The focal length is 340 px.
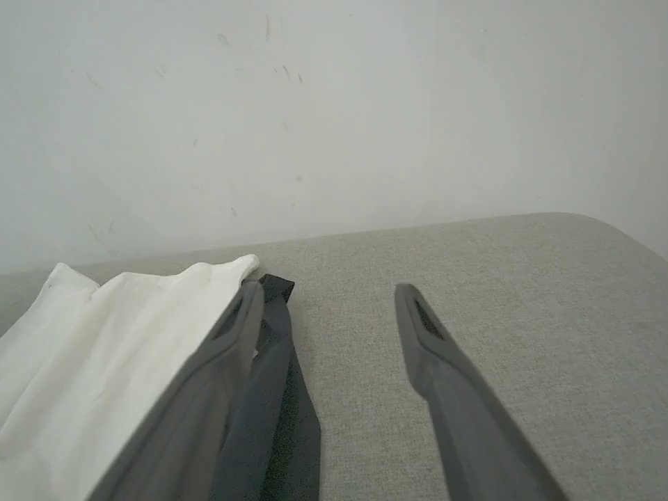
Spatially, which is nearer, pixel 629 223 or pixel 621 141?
pixel 621 141

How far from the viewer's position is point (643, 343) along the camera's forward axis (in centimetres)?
27.9

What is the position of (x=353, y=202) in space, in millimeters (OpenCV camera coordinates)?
(35, -84, 615)

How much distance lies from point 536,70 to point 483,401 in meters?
0.60

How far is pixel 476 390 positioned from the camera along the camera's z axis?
69 mm

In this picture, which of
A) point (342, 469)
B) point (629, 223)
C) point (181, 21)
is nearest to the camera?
point (342, 469)

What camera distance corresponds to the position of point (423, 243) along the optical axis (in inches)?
17.39

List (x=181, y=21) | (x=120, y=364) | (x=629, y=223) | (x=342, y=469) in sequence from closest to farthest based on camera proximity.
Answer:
(x=342, y=469) → (x=120, y=364) → (x=181, y=21) → (x=629, y=223)

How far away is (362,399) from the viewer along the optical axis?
0.825 ft

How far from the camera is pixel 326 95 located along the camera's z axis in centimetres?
51.1

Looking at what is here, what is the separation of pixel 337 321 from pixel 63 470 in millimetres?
228

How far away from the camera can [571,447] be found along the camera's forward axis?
0.21 meters

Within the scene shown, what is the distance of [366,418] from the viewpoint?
24.0cm

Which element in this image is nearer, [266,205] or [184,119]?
[184,119]

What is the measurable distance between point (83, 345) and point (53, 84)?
16.08 inches

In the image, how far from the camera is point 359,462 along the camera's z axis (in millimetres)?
217

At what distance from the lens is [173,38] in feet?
1.50

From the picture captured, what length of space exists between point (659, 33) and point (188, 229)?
2.674 ft

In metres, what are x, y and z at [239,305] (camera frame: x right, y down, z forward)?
(-0.027, 0.016, 0.097)

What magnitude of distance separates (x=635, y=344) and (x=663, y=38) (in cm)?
50.9

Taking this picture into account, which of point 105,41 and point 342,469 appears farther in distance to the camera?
point 105,41

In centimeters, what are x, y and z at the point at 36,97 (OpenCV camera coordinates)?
(-44.1, -22.7, 48.4)

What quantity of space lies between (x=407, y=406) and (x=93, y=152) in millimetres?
590
